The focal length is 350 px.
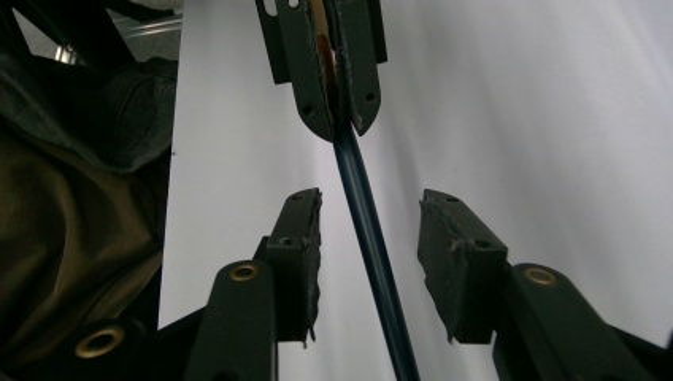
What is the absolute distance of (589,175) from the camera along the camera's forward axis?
6.49 inches

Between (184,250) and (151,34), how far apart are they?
3.594ft

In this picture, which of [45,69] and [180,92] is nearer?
[180,92]

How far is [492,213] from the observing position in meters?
0.164

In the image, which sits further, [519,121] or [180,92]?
[180,92]

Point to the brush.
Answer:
[373, 254]

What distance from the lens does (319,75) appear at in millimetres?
95

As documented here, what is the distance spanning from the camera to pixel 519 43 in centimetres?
19.7

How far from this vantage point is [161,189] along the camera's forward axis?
29.5cm

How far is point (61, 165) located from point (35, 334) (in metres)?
0.124

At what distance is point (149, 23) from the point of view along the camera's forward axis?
1021 mm

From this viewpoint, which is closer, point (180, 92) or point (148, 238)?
point (180, 92)

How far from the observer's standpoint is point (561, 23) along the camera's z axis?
0.650 ft

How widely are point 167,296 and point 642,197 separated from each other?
0.231 metres

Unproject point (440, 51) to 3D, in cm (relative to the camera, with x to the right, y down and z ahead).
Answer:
(6.2, -8.2, 20.2)

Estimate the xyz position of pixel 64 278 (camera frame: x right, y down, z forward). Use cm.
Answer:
(-19.8, 6.3, 24.9)

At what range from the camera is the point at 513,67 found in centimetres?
19.2
